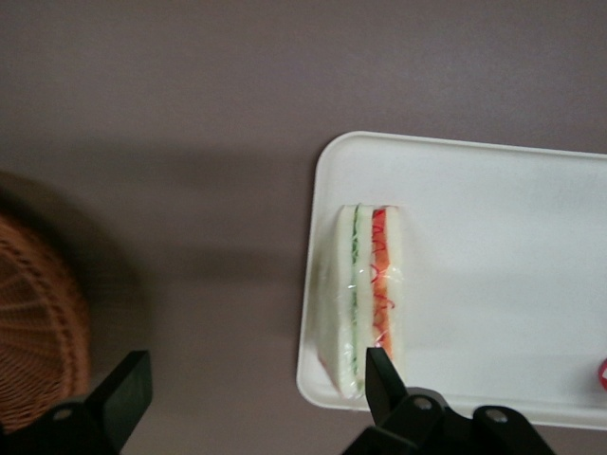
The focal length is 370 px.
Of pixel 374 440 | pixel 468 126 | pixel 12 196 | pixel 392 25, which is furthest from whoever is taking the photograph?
pixel 12 196

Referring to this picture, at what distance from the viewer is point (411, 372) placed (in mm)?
365

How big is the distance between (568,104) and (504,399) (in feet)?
0.931

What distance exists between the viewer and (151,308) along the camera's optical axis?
352mm

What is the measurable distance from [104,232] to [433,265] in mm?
298

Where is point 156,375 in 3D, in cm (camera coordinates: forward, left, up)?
(37.4, 15.4, -14.7)

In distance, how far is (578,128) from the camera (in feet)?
0.971

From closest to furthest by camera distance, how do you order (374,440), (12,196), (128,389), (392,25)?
1. (374,440)
2. (128,389)
3. (392,25)
4. (12,196)

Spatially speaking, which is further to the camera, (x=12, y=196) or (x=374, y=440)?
(x=12, y=196)

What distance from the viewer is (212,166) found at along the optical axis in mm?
311

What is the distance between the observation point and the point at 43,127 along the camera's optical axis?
304mm

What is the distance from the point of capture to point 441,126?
0.976 feet

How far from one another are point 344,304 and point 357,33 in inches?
8.27

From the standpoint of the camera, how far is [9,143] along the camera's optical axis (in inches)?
12.11

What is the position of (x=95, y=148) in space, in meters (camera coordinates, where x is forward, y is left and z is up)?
(0.308, 0.178, 0.071)

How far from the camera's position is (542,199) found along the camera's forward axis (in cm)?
31.2

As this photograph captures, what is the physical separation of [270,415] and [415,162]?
0.294m

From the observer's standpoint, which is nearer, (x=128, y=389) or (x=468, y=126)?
(x=128, y=389)

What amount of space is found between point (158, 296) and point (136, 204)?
0.294 ft

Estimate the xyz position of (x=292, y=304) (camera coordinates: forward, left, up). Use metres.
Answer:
(0.348, 0.013, -0.068)

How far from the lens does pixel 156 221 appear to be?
0.326 metres

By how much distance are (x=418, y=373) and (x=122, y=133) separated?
1.154ft
